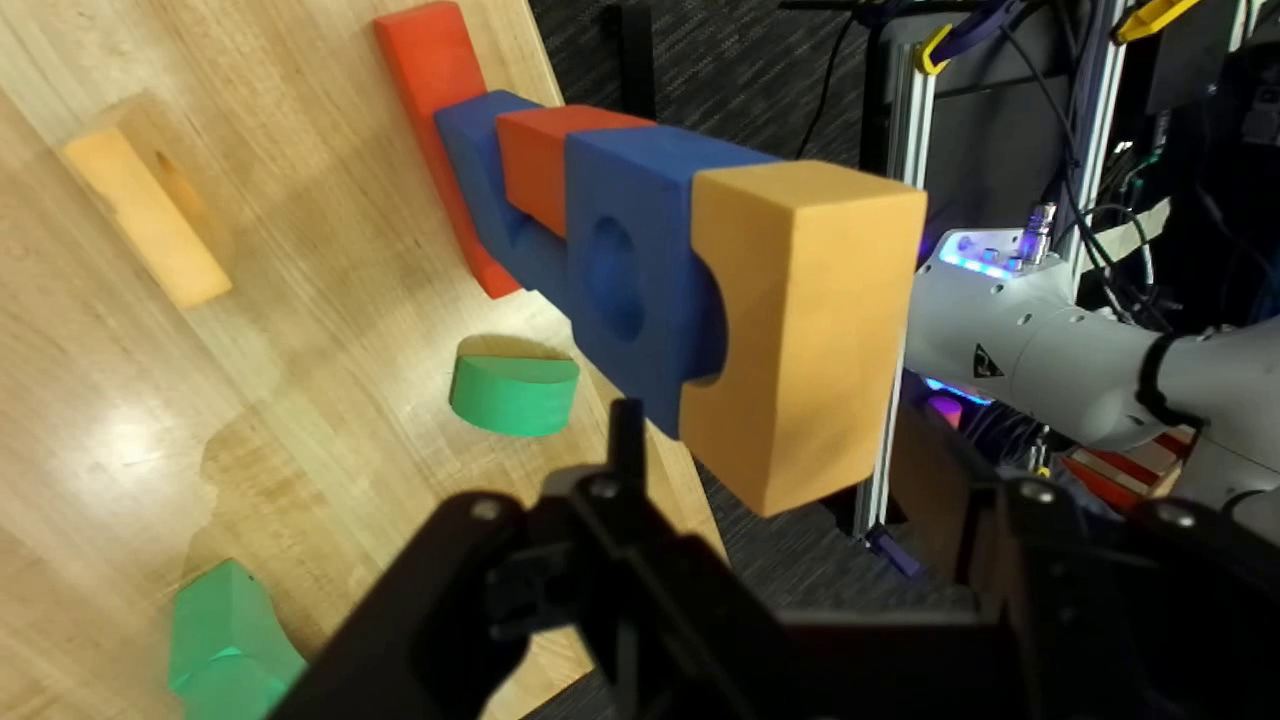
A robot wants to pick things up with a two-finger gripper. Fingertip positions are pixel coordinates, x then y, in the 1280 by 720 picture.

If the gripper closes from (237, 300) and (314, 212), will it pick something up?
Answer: No

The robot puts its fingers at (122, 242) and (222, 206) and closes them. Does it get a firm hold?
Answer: Yes

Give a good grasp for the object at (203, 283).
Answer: [[106, 228], [208, 182]]

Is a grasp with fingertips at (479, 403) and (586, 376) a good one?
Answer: No

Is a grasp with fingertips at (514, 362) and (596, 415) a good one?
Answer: No

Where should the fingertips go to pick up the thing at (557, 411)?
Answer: [[496, 442], [513, 331]]

